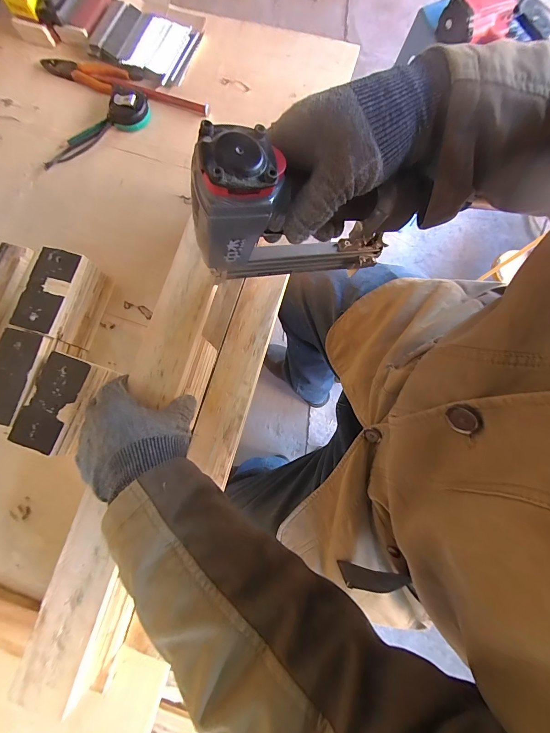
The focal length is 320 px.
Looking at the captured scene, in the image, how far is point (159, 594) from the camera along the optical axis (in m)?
0.221

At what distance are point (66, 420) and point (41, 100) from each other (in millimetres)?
602

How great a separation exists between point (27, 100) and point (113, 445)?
0.698 m

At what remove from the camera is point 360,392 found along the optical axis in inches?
16.87

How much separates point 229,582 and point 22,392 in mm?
346

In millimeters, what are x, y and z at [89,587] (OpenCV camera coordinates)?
(-180, 214, 310)

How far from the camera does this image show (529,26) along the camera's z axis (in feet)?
2.242

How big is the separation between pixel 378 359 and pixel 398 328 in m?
0.058

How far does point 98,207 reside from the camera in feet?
1.731

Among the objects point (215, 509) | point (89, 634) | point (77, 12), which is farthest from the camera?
point (77, 12)

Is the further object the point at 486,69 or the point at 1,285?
the point at 1,285

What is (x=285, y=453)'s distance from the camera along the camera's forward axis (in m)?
1.020

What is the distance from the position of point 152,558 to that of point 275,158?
0.976 ft

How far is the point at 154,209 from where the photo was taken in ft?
1.738

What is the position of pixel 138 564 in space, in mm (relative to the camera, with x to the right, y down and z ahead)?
(-98, 142, 230)

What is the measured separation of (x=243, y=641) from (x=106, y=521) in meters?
0.131

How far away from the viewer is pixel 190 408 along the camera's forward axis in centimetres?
34.0

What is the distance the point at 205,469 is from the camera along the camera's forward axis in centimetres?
42.4

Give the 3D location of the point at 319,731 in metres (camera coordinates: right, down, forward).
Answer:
(0.025, 0.205, 0.183)

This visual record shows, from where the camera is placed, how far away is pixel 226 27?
1.889 feet

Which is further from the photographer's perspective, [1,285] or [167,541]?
[1,285]

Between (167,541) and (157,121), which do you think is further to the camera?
(157,121)

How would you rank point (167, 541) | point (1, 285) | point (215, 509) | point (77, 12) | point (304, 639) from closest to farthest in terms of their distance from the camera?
point (304, 639), point (167, 541), point (215, 509), point (1, 285), point (77, 12)
